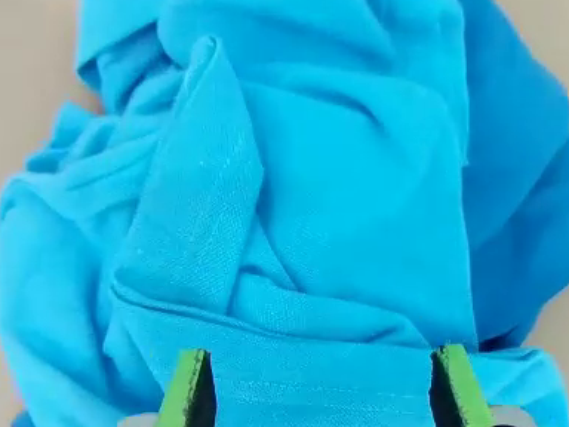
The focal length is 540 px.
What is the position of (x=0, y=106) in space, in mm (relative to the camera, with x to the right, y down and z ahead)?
(-147, -54, 248)

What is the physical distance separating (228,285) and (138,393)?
60 millimetres

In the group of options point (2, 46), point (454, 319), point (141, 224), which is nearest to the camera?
point (141, 224)

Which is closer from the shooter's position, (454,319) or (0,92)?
(454,319)

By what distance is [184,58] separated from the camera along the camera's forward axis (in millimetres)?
195

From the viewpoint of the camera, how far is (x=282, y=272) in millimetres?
189

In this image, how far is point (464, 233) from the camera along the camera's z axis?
19.9 centimetres

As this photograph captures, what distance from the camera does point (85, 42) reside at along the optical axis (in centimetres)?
22.1

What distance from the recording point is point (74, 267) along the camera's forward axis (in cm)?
19.4

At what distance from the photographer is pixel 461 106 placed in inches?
7.73

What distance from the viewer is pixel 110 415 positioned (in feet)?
0.626

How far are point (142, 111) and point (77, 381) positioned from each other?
10.7 cm

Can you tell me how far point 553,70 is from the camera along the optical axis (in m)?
0.261

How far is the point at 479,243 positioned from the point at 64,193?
0.565 feet

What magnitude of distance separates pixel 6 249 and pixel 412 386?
17.0 cm

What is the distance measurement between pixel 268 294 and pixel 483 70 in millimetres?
128

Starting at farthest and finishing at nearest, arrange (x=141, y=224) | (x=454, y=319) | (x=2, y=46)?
(x=2, y=46) → (x=454, y=319) → (x=141, y=224)

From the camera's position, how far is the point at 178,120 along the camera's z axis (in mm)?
180

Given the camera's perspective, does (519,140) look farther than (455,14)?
Yes

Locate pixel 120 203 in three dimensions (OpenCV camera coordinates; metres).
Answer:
(-0.059, -0.003, 0.188)

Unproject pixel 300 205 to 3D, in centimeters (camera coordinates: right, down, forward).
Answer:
(0.5, -0.3, 18.9)

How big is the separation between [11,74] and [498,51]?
235mm

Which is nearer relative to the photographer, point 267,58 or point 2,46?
point 267,58
